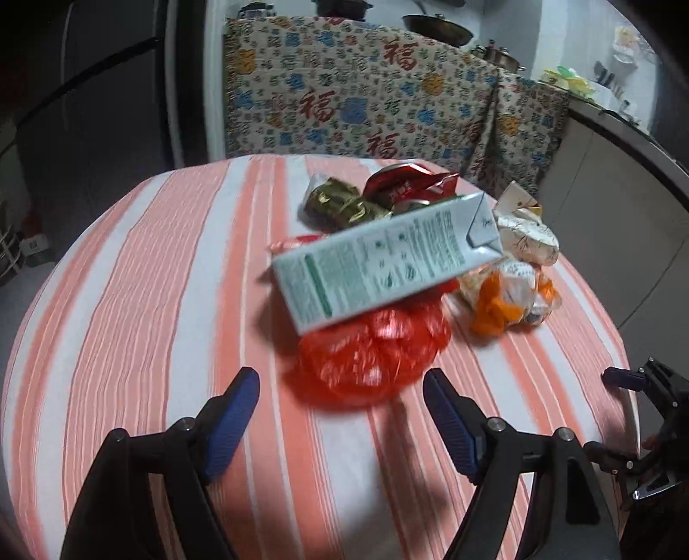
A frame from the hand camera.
**Question:** At what distance from the camera does the spot at (150,153) appear?
a: 23.5 inches
b: 37.1 inches
c: 58.5 inches
**Answer:** a: 23.5 inches

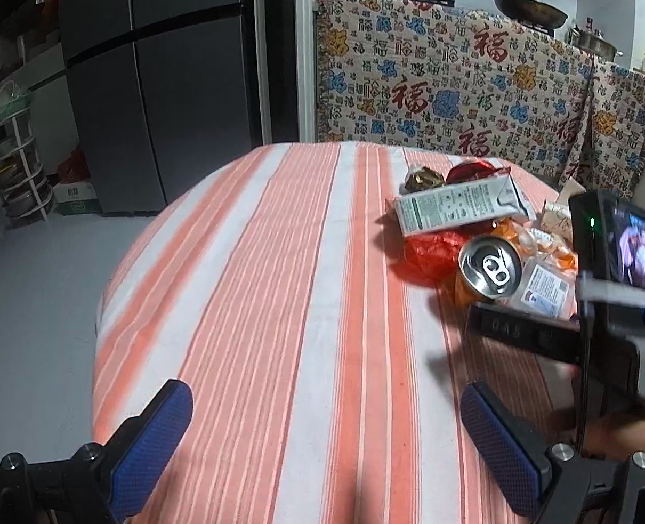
**Question:** At what distance from the camera does the spot at (279,313) appear?
a: 20.4 inches
b: 9.9 inches
**Answer:** b: 9.9 inches

